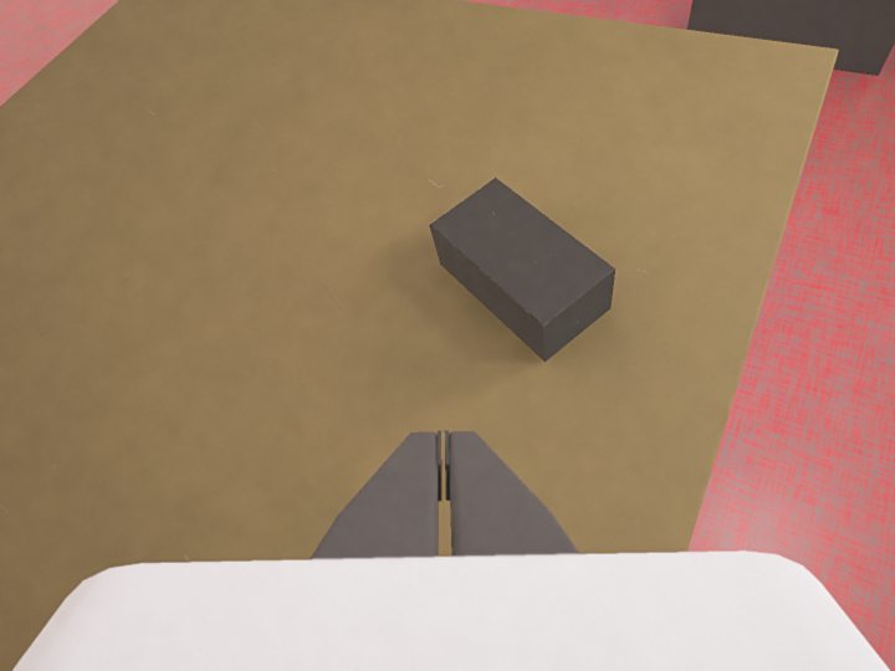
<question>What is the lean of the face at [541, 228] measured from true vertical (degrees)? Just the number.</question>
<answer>90</answer>
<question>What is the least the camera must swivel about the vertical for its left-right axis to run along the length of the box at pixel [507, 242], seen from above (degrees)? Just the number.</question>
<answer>52</answer>
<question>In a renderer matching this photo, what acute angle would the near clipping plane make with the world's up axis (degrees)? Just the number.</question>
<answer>58</answer>
